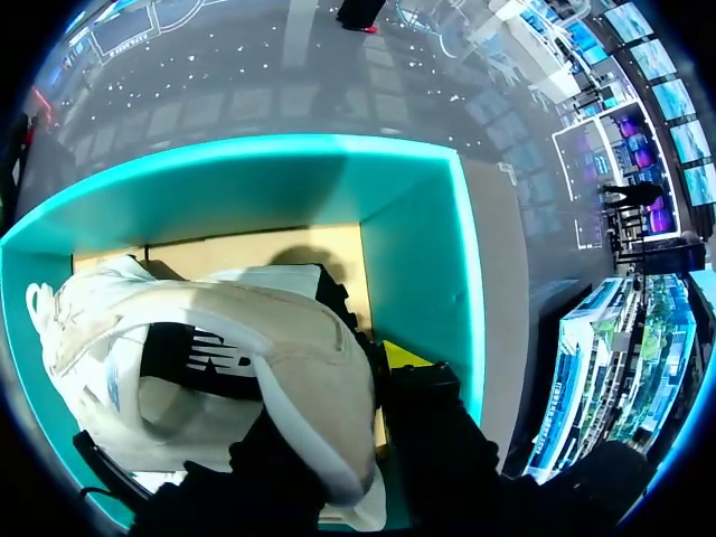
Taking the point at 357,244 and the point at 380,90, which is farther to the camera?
the point at 380,90

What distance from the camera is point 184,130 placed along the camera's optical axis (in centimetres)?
17.5

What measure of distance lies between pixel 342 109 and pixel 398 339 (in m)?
0.249

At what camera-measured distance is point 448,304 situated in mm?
112

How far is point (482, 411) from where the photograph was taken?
0.898 feet

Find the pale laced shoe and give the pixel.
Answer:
[281,348]

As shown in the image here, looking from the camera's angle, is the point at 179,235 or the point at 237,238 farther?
the point at 237,238

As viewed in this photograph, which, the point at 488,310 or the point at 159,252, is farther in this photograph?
the point at 488,310

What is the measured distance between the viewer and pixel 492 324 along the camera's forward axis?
28.8 cm

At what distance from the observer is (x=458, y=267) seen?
102 millimetres

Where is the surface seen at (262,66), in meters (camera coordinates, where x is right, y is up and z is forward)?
(-0.127, 0.241, 0.206)

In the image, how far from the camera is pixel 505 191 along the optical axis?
1.038 feet

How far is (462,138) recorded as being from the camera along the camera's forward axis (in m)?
0.295

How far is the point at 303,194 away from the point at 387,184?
45 mm

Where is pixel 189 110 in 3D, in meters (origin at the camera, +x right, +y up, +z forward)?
(-0.198, 0.169, 0.177)

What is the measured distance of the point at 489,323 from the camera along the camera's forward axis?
11.23 inches

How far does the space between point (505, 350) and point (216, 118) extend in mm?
490

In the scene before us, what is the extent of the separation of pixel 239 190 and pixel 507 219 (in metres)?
0.350
